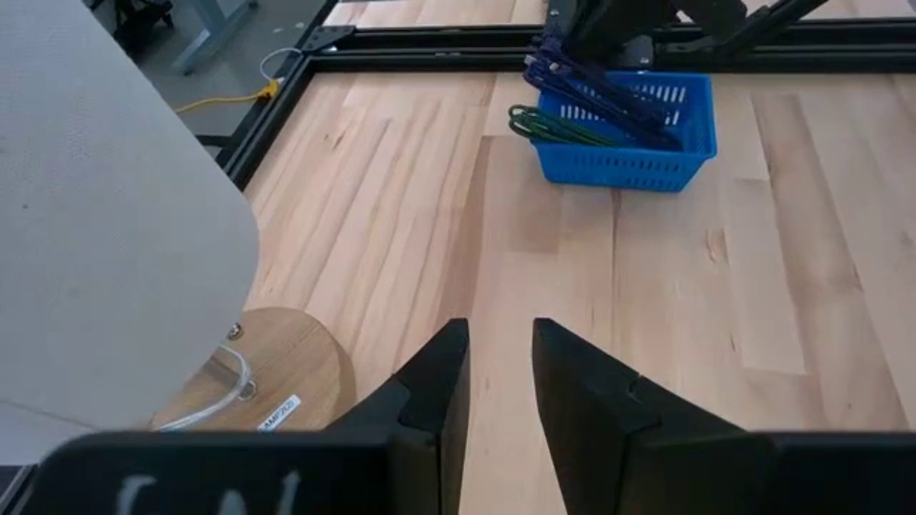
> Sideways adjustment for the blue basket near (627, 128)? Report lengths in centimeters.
14.9 cm right to line up with the blue basket near (627, 128).
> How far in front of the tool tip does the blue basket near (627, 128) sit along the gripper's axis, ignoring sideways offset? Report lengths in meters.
Approximately 0.370 m.
